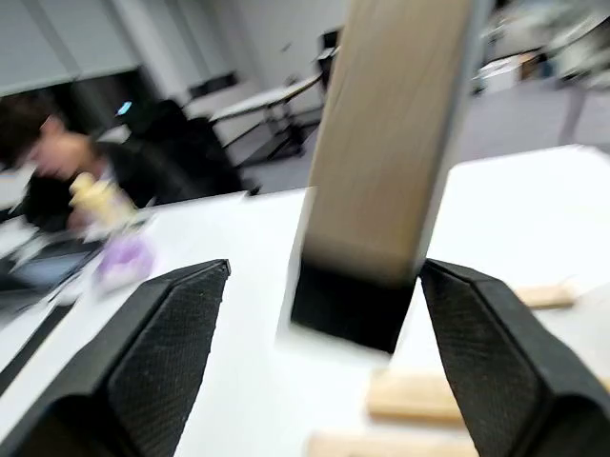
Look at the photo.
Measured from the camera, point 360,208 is nine centimetres away.
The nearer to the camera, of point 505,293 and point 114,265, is point 505,293.
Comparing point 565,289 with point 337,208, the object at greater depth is point 565,289.
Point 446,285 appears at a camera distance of eight centimetres.
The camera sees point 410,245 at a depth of nine centimetres.
